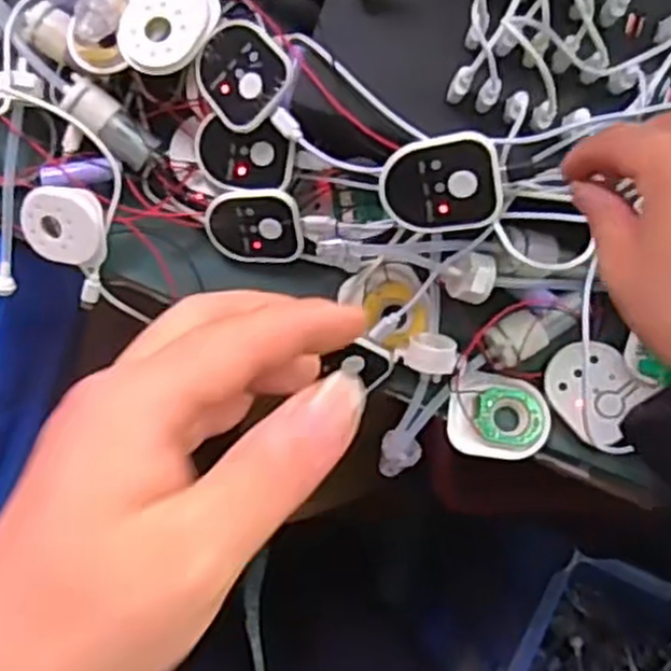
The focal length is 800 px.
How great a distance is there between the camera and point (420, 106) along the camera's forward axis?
16.51 inches

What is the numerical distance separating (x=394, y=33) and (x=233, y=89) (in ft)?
0.30

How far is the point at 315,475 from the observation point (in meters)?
0.18

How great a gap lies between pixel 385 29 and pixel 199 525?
32.4 centimetres

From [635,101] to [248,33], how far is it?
0.20 m

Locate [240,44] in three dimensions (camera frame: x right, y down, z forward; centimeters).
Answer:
(-5.2, -16.0, 42.7)

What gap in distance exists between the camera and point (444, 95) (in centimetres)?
41.8

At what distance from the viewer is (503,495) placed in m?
0.88

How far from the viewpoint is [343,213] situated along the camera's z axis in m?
0.48

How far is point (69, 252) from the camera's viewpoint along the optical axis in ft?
1.55

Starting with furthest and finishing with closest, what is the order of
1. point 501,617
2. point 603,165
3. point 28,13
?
point 501,617
point 28,13
point 603,165

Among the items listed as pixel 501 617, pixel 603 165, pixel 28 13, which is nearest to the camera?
pixel 603 165

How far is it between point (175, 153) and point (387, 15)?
0.15 meters

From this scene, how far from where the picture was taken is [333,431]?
7.25 inches

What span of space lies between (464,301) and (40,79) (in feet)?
0.92

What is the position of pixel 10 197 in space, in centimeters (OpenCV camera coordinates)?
(-20.3, -8.7, 47.9)

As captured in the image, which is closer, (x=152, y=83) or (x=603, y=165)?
(x=603, y=165)

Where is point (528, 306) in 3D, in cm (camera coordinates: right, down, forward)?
(10.9, -1.8, 47.2)

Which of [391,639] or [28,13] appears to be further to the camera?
[391,639]

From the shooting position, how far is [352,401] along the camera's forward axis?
187 mm

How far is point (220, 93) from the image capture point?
0.44 metres

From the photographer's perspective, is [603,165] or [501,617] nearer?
[603,165]

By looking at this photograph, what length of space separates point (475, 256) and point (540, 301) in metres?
0.06
